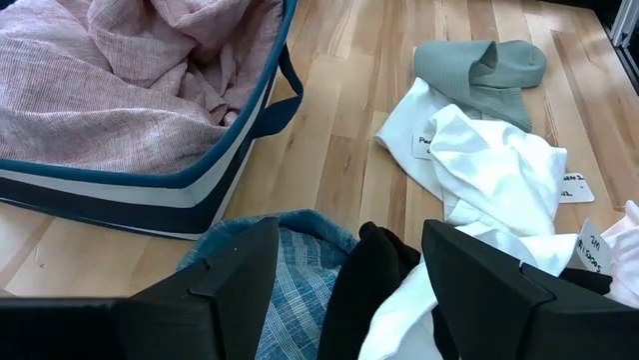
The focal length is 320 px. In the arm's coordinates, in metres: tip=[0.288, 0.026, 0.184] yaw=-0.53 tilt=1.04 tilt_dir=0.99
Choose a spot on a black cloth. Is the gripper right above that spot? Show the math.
Black cloth: pixel (382, 260)
Going straight down, the gripper lands at: (326, 322)
Error right in the picture ≈ 0.032 m
Error up in the picture ≈ 0.030 m
Picture right, in the arm's axes = (cos(yaw), sin(yaw)) = (cos(-0.53), sin(-0.53)) = (0.863, -0.506)
Picture up, in the arm's axes = (-sin(yaw), cos(yaw)) = (0.506, 0.863)
Move = error right × picture right + error up × picture up = 0.032 × (0.863, -0.506) + 0.030 × (0.506, 0.863) = (0.043, 0.010) m
Target = tip + move = (0.288, 0.026) + (0.043, 0.010) = (0.331, 0.036) m
Length of the move = √(0.043² + 0.010²) = 0.044 m
Lined up (within 0.02 m)? 0.044 ≥ 0.02, so no
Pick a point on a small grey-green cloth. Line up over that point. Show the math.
Small grey-green cloth: pixel (480, 70)
Going straight down, the gripper lands at: (326, 322)
Error right in the picture ≈ 0.205 m
Error up in the picture ≈ 0.323 m
Picture right, in the arm's axes = (cos(yaw), sin(yaw)) = (cos(-0.53), sin(-0.53)) = (0.863, -0.506)
Picture up, in the arm's axes = (-sin(yaw), cos(yaw)) = (0.506, 0.863)
Move = error right × picture right + error up × picture up = 0.205 × (0.863, -0.506) + 0.323 × (0.506, 0.863) = (0.340, 0.175) m
Target = tip + move = (0.288, 0.026) + (0.340, 0.175) = (0.628, 0.201) m
Length of the move = √(0.340² + 0.175²) = 0.382 m
Lined up before moving (within 0.02 m)? 0.382 ≥ 0.02, so no
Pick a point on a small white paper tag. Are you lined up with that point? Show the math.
Small white paper tag: pixel (575, 189)
Going straight down, the gripper lands at: (326, 322)
Error right in the picture ≈ 0.282 m
Error up in the picture ≈ 0.165 m
Picture right, in the arm's axes = (cos(yaw), sin(yaw)) = (cos(-0.53), sin(-0.53)) = (0.863, -0.506)
Picture up, in the arm's axes = (-sin(yaw), cos(yaw)) = (0.506, 0.863)
Move = error right × picture right + error up × picture up = 0.282 × (0.863, -0.506) + 0.165 × (0.506, 0.863) = (0.327, 0.000) m
Target = tip + move = (0.288, 0.026) + (0.327, 0.000) = (0.615, 0.026) m
Length of the move = √(0.327² + 0.000²) = 0.327 m
Lined up (within 0.02 m)? 0.327 ≥ 0.02, so no
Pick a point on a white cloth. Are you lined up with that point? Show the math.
White cloth: pixel (493, 171)
Going straight down, the gripper lands at: (326, 322)
Error right in the picture ≈ 0.167 m
Error up in the picture ≈ 0.154 m
Picture right, in the arm's axes = (cos(yaw), sin(yaw)) = (cos(-0.53), sin(-0.53)) = (0.863, -0.506)
Picture up, in the arm's axes = (-sin(yaw), cos(yaw)) = (0.506, 0.863)
Move = error right × picture right + error up × picture up = 0.167 × (0.863, -0.506) + 0.154 × (0.506, 0.863) = (0.222, 0.048) m
Target = tip + move = (0.288, 0.026) + (0.222, 0.048) = (0.510, 0.074) m
Length of the move = √(0.222² + 0.048²) = 0.227 m
Lined up (within 0.02 m)? 0.227 ≥ 0.02, so no
